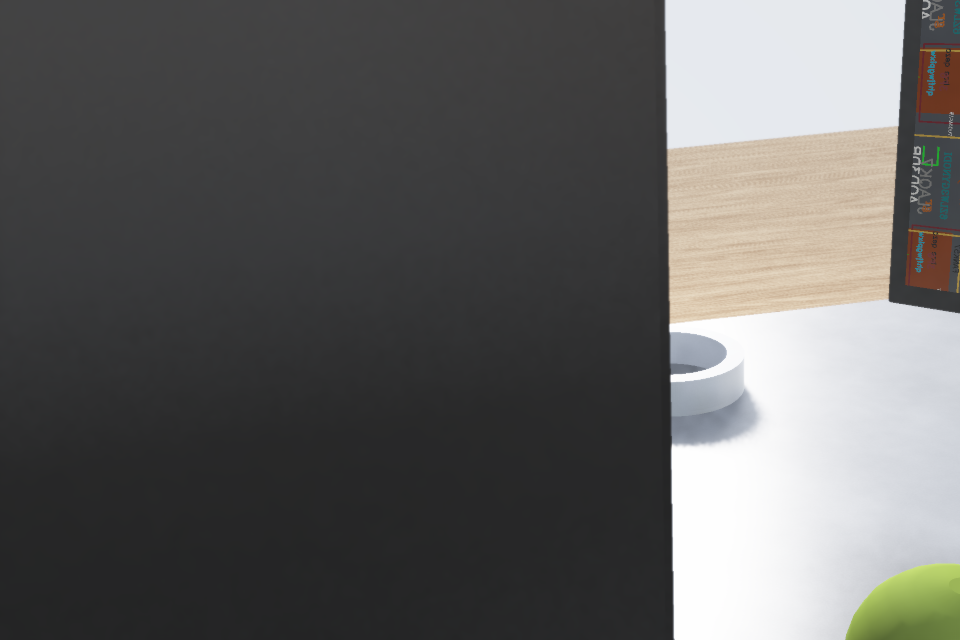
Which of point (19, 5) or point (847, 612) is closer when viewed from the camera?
point (19, 5)

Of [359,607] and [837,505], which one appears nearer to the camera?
[359,607]

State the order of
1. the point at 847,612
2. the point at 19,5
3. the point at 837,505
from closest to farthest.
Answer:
the point at 19,5, the point at 847,612, the point at 837,505

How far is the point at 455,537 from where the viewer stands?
0.245 metres

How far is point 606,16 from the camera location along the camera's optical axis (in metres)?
0.212

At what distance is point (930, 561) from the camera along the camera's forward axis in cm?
53.1

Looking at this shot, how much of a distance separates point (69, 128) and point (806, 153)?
5092mm

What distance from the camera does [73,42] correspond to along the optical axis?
0.652 feet

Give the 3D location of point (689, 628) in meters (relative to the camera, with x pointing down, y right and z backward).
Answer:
(0.138, 0.094, -0.495)

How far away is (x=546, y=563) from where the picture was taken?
0.823 feet

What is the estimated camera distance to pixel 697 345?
76.7cm

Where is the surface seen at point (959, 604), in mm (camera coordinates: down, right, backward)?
(98, 165, -380)

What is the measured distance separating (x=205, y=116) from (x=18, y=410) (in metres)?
0.070

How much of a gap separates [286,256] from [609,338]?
0.070 metres

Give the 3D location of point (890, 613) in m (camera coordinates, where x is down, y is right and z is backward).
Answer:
(0.103, 0.145, -0.389)

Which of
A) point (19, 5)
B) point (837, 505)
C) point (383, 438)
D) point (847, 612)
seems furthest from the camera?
point (837, 505)

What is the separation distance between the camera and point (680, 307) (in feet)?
10.597

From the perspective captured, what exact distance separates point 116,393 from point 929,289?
0.496 metres

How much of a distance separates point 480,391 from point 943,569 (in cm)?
24.9

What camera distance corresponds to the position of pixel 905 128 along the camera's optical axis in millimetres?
583

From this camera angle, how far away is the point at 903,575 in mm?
406

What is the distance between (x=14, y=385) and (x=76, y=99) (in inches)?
2.30

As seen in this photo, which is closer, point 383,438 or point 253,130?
point 253,130
